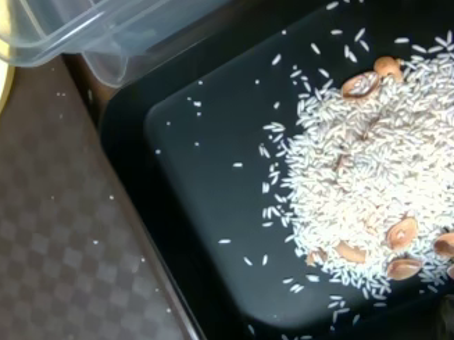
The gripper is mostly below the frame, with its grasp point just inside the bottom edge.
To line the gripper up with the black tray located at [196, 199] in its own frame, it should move 6 millimeters left and 56 millimeters down.
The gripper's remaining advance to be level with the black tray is 165 millimeters.
